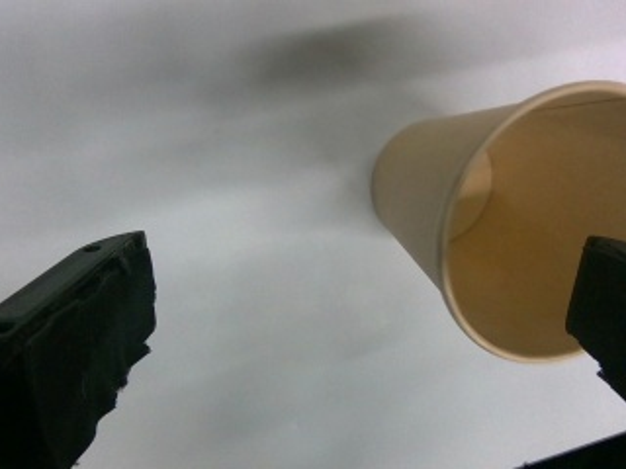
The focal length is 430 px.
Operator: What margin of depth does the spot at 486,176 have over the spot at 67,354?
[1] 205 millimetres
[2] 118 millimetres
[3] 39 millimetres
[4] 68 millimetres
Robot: [2] 118 millimetres
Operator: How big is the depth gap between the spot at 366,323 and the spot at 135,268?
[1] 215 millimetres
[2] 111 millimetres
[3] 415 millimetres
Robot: [2] 111 millimetres
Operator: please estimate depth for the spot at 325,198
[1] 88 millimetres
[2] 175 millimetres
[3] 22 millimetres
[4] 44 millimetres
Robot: [2] 175 millimetres
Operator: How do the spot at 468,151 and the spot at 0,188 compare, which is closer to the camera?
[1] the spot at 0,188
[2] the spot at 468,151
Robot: [2] the spot at 468,151
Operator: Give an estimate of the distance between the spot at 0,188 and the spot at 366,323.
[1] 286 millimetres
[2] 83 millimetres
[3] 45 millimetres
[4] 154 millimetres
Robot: [4] 154 millimetres
